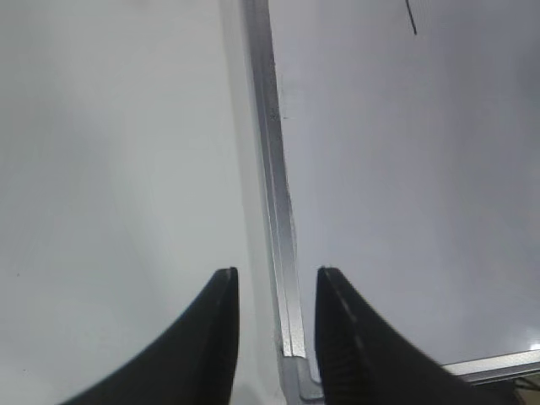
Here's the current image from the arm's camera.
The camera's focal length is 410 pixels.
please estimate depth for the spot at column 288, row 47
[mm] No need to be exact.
304 millimetres
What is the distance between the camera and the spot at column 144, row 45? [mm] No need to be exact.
294 millimetres
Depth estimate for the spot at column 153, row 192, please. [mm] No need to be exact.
305 millimetres
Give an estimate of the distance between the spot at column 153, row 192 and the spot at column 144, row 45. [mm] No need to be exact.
105 millimetres
